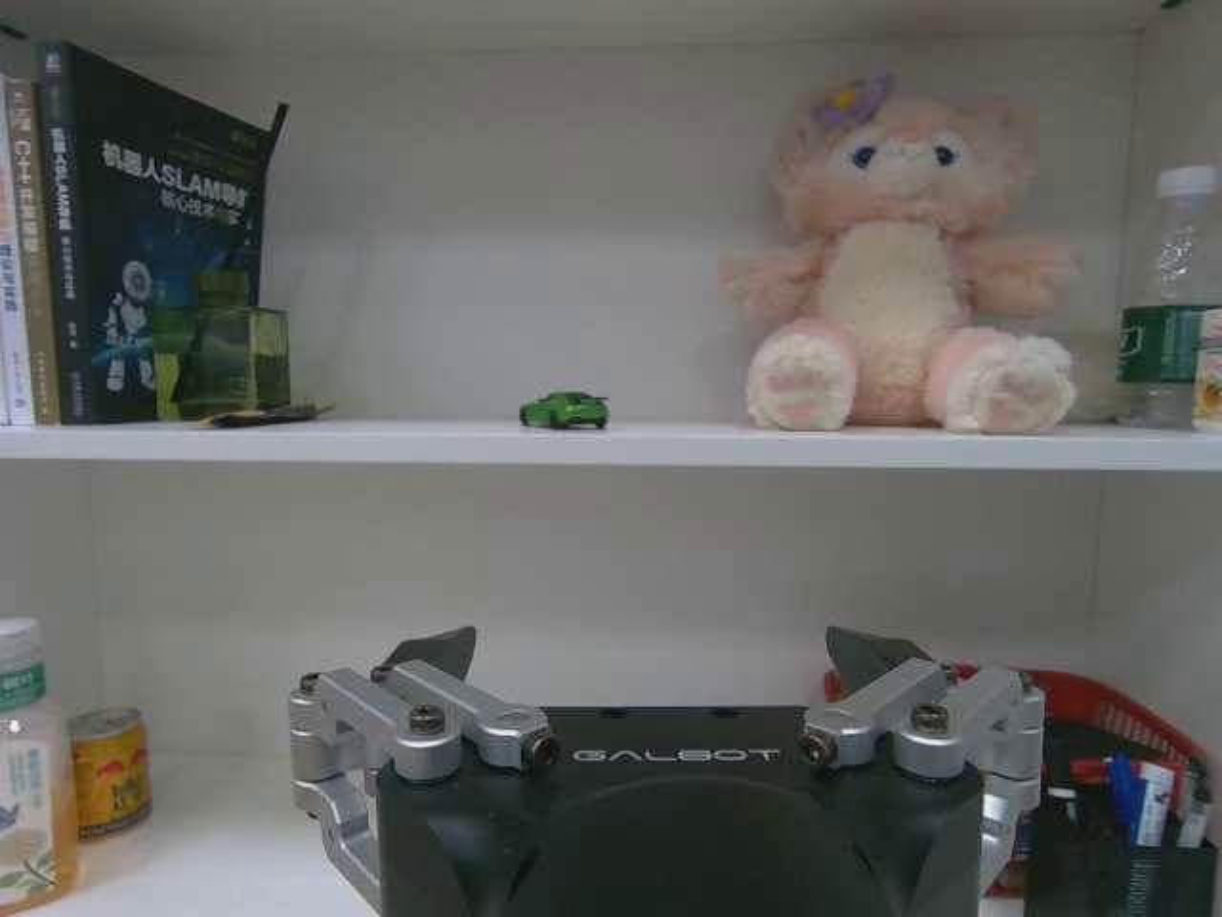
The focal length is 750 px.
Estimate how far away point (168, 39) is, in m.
0.63
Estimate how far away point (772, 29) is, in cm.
61.4
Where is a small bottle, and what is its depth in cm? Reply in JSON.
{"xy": [35, 753], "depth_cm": 52.5}
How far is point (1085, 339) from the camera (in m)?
0.61
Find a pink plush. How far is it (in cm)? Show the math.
Pixel: (898, 190)
Endpoints: (778, 252), (1072, 257)
Size in the image = √((1072 − 778)² + (257 − 252)²) = 294 px
Real size ≈ 20.2 cm
Distance = focal length × real size ÷ size in the image = 750 × 20.2 ÷ 294 = 51.5 cm
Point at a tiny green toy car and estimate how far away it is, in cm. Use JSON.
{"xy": [562, 409], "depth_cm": 49.1}
